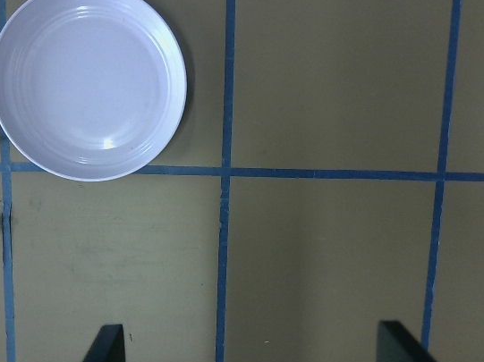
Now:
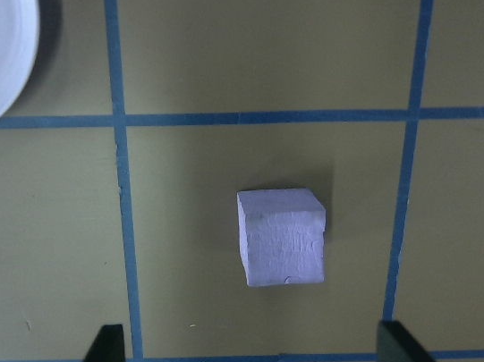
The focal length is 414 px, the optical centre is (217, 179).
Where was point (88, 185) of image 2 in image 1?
[196, 220]
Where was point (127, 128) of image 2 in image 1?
[231, 177]
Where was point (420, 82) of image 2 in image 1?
[445, 154]
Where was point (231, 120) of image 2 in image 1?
[308, 175]
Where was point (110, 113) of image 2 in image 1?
[219, 165]
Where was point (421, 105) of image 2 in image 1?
[446, 170]
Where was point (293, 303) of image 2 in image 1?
[350, 325]
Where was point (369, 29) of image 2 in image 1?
[408, 115]
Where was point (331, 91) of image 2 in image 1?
[382, 157]
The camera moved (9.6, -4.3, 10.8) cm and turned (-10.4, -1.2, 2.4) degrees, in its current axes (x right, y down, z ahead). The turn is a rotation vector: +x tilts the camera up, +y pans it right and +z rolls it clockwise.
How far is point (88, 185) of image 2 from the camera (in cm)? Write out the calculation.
In image 1: (196, 220)
Lens distortion: small
Corrected for the turn = (196, 220) rotated by (10.4, 1.2, -2.4) degrees = (205, 145)
Shift in x = 205 - 88 = 117 px
Pixels from centre = 205 - 217 = -12 px
Depth = (focal length × move right - pixels from centre × move ahead) / shift = (414 × 9.6 - (-12) × 10.8) / 117 = (3974.4 - (-129.6)) / 117 = 4104 / 117 = 35.1 cm
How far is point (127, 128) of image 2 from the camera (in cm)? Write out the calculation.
In image 1: (231, 177)
Lens distortion: small
Corrected for the turn = (231, 177) rotated by (10.4, 1.2, -2.4) degrees = (238, 100)
Shift in x = 238 - 127 = 111 px
Pixels from centre = 238 - 217 = 21 px
Depth = (focal length × move right - pixels from centre × move ahead) / shift = (414 × 9.6 - 21 × 10.8) / 111 = (3974.4 - 226.8) / 111 = 3747.6 / 111 = 33.8 cm
